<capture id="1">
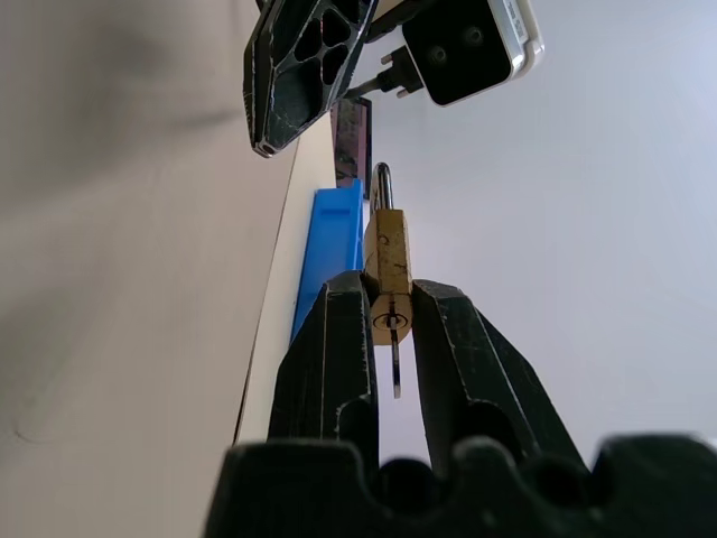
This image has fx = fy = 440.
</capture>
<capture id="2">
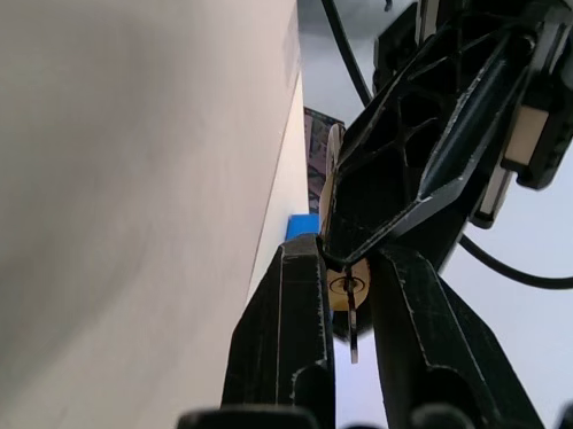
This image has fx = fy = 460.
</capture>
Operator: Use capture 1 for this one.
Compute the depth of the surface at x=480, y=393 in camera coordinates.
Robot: 6 cm.
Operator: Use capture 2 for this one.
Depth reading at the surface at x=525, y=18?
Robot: 10 cm.
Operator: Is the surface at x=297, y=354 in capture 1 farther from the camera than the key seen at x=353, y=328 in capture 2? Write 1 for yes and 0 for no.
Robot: 0
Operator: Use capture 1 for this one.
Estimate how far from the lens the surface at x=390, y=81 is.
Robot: 21 cm.
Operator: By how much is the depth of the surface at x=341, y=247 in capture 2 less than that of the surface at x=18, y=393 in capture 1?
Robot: 4 cm.
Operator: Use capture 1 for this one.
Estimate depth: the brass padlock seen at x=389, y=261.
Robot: 10 cm.
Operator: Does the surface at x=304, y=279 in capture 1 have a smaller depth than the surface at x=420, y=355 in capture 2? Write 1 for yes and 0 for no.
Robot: 0
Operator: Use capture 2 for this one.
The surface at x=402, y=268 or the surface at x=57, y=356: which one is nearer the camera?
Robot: The surface at x=402, y=268.
